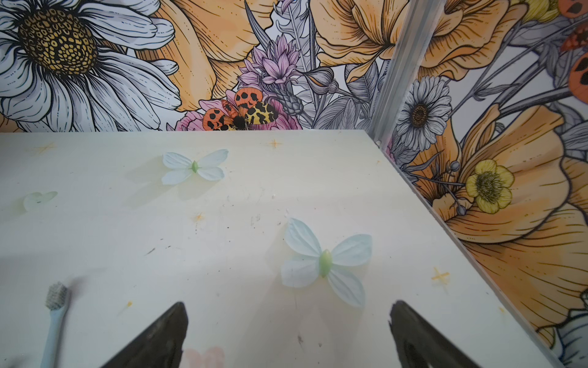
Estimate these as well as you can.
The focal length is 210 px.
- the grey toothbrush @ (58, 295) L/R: left
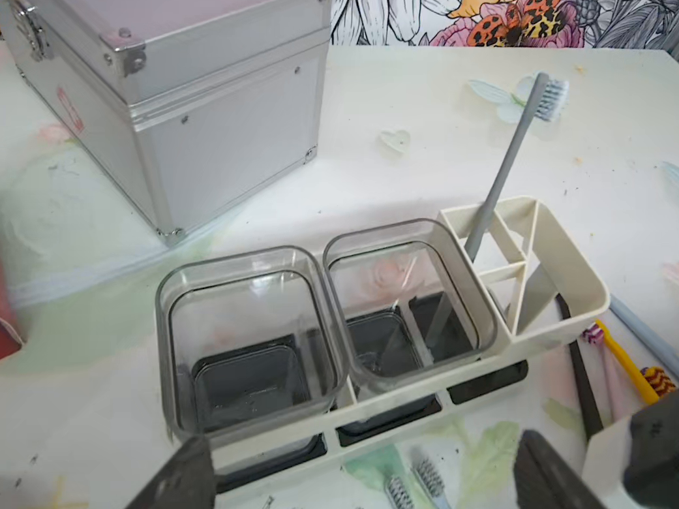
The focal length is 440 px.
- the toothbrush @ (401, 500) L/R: right
